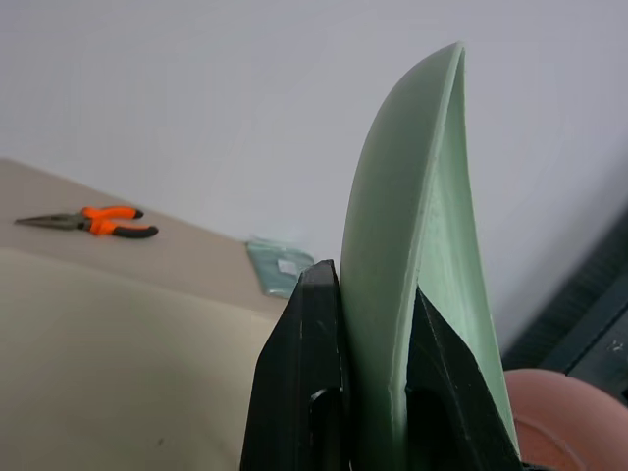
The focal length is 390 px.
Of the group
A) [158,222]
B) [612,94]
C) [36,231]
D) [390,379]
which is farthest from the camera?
[612,94]

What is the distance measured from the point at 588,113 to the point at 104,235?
2.990 ft

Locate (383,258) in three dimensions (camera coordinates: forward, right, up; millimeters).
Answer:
(65, 12, -3)

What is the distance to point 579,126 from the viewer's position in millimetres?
789

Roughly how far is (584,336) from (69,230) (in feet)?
3.70

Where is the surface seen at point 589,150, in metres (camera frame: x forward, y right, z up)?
(0.826, 0.598, 0.191)

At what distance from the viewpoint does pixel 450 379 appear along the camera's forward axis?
0.06 m

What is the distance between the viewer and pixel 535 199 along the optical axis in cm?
84.1

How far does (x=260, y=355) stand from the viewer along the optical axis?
2.51 inches

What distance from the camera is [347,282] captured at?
0.07 meters

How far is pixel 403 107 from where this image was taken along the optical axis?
0.08 metres

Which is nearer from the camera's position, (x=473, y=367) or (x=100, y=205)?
(x=473, y=367)

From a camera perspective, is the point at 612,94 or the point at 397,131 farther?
the point at 612,94

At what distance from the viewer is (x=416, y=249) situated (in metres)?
0.06

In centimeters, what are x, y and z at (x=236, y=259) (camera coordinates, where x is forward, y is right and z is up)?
(60.1, -11.7, -3.3)

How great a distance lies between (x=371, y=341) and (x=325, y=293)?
0.046 feet

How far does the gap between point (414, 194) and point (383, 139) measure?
0.02 m

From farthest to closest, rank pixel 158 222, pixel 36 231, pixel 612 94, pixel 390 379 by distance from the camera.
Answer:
pixel 612 94 > pixel 158 222 > pixel 36 231 > pixel 390 379

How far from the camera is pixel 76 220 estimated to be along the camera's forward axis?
1.450 feet

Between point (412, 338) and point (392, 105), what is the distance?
49 millimetres

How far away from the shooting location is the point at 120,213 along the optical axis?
19.65 inches

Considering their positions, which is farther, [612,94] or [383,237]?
[612,94]
